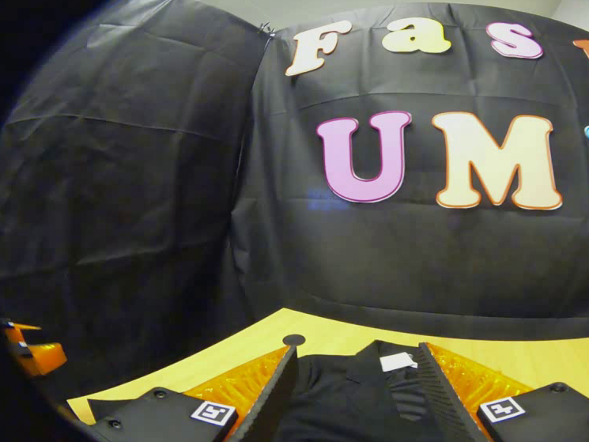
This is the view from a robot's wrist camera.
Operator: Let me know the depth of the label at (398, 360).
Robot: 38.2 centimeters
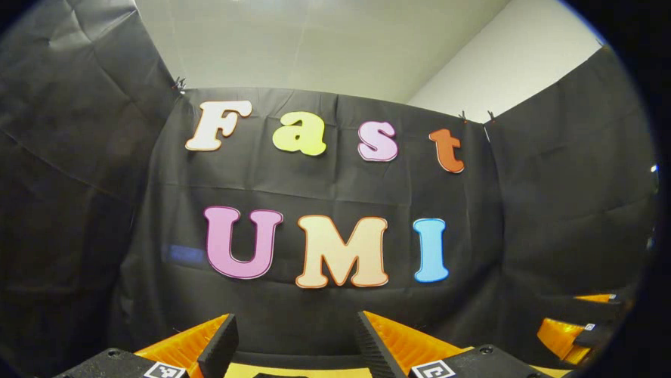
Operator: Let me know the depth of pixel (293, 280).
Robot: 75.9 centimeters
